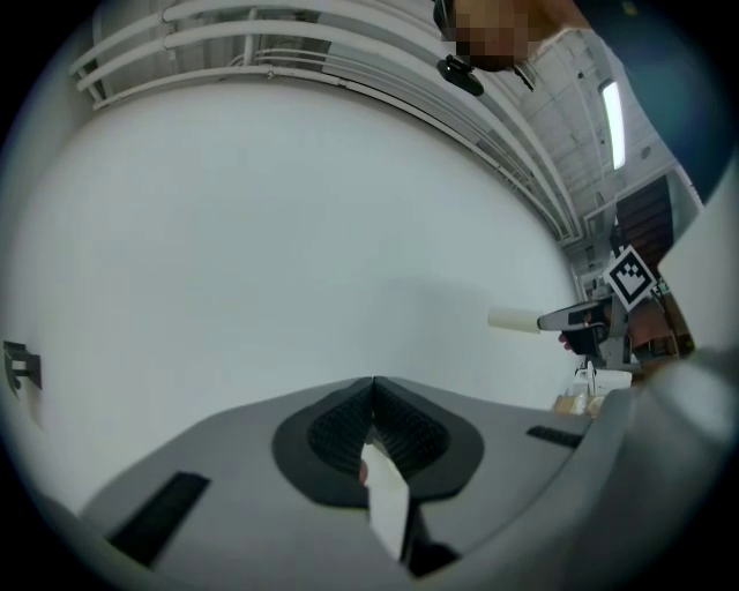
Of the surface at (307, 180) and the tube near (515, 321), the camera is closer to the tube near (515, 321).
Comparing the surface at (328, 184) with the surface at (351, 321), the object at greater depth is the surface at (328, 184).
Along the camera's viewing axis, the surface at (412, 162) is 24.3 inches out.
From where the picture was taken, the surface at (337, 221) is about 15.4 inches away.
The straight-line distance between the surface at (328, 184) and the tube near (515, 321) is 21.0 inches.
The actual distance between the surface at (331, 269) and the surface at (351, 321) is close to 4.6 inches.
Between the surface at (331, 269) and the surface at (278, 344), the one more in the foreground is the surface at (278, 344).
